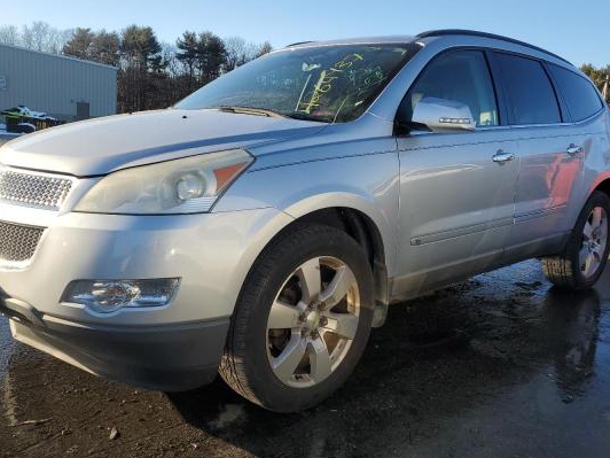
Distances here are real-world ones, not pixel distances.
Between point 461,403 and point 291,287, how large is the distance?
105cm

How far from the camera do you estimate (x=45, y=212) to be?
2270 mm

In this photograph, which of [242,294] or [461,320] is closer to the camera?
[242,294]

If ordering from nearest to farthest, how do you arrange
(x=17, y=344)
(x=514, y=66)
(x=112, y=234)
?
(x=112, y=234), (x=17, y=344), (x=514, y=66)

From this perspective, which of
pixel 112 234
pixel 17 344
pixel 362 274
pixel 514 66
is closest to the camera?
pixel 112 234

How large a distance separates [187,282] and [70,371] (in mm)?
1294

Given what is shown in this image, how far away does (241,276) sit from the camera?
2313 mm

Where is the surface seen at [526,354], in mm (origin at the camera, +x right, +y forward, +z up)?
(1334, 3637, -752)

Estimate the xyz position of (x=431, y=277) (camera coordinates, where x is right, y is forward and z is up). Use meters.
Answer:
(0.72, 3.42, -0.27)

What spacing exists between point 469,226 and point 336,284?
115 cm

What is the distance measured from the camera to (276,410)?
102 inches

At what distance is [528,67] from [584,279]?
1881 mm

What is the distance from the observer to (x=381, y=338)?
12.4 feet

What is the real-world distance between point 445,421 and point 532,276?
10.8 ft

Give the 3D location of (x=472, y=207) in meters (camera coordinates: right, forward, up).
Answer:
(0.98, 3.52, 0.13)

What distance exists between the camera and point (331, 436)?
2.56m

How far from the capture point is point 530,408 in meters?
2.93

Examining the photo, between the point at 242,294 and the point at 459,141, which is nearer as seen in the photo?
the point at 242,294

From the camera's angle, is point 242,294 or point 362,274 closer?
point 242,294

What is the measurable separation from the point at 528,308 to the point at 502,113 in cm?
159

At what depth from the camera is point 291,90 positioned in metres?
3.39

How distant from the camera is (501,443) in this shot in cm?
258

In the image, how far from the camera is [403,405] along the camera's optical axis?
2876mm
